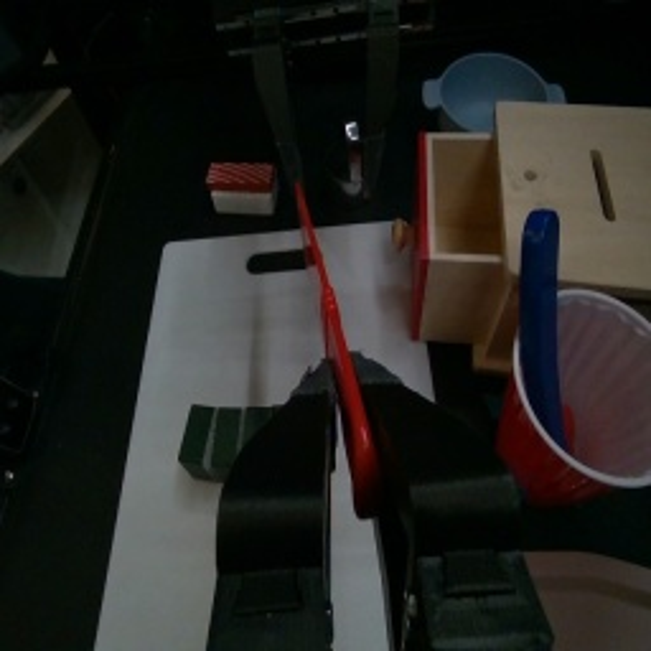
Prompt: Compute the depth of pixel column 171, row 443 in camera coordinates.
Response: 13.6 inches, roughly.

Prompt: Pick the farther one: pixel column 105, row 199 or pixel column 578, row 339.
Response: pixel column 105, row 199

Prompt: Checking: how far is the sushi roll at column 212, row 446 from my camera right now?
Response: Around 12.0 inches.

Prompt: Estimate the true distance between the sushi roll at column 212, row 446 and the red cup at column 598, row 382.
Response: About 11.5 inches.

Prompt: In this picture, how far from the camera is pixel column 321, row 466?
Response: 3.2 inches from the camera.

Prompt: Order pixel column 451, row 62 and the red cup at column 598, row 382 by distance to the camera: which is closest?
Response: It's the red cup at column 598, row 382.

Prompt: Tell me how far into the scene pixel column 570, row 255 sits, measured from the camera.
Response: The camera is 10.9 inches from pixel column 570, row 255.

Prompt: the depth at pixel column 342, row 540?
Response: About 12.0 inches from the camera.

